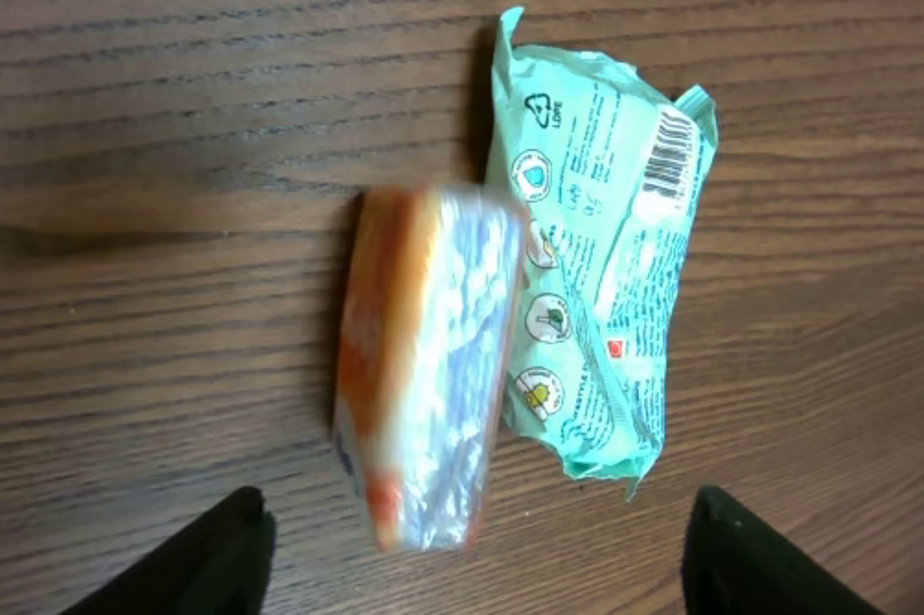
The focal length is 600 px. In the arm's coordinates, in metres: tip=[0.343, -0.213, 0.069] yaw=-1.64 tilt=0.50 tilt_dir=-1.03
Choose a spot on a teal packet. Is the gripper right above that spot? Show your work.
Teal packet: pixel (597, 255)
Where the gripper would land: (396, 462)
Offset right in the picture ≈ 0.068 m
Offset up in the picture ≈ 0.037 m
Picture right, in the arm's axes = (cos(yaw), sin(yaw)) = (cos(-1.64), sin(-1.64)) = (-0.069, -0.998)
Picture up, in the arm's axes = (-sin(yaw), cos(yaw)) = (0.998, -0.069)
Move = offset right * picture right + offset up * picture up = 0.068 * (-0.069, -0.998) + 0.037 * (0.998, -0.069) = (0.032, -0.070) m
Goal = tip + move = (0.343, -0.213) + (0.032, -0.070) = (0.375, -0.283) m
Length of the move = sqrt(0.032^2 + (-0.070)^2) = 0.077 m
Lined up (within 0.02 m)? 0.077 >= 0.02, so no
